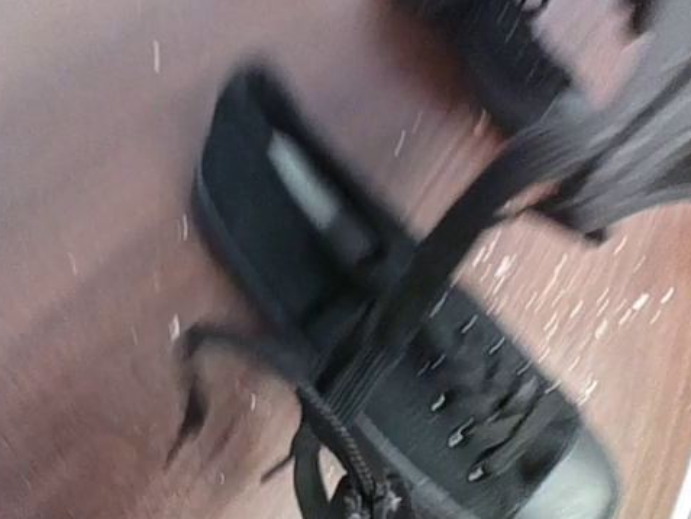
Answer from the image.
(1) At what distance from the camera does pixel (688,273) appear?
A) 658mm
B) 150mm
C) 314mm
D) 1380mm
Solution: C)
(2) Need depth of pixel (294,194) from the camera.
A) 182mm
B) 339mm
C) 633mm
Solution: A)
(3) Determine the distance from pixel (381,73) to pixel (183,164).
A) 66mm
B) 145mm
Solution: B)
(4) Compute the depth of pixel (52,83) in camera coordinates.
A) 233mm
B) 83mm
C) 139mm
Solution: A)
